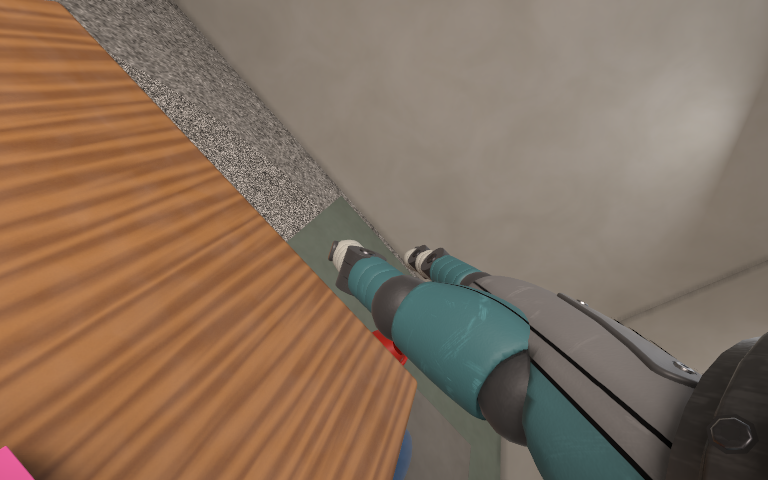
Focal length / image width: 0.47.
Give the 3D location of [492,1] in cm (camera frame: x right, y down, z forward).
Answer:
(50.5, -110.9, 173.3)

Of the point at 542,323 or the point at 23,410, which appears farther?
the point at 23,410

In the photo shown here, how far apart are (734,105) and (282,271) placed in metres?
2.123

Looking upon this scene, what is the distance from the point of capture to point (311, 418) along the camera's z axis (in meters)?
0.458

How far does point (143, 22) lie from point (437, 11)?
146.4cm

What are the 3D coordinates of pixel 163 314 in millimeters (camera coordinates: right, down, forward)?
(-235, 79, 397)

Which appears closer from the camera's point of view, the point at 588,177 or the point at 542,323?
the point at 542,323

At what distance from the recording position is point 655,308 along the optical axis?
2119 mm

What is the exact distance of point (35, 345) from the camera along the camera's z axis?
1.016 ft

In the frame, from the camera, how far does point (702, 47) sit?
1596mm

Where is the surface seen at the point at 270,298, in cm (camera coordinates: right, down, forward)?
(-15.6, 8.0, 51.1)

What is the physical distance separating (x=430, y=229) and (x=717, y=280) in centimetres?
154.6

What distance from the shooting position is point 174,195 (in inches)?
19.24

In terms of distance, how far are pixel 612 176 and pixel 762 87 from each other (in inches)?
25.19

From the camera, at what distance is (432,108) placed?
200.9cm

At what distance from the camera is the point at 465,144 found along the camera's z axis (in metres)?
2.042

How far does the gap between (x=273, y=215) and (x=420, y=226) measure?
0.931 meters

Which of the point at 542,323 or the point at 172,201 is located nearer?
the point at 542,323

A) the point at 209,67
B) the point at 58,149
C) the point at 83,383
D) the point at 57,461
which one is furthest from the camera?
the point at 209,67

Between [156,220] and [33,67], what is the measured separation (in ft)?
0.753

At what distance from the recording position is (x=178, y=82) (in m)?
1.812

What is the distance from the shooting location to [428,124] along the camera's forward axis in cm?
205.1

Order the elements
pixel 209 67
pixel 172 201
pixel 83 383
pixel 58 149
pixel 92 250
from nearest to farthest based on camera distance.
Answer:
pixel 83 383
pixel 92 250
pixel 58 149
pixel 172 201
pixel 209 67
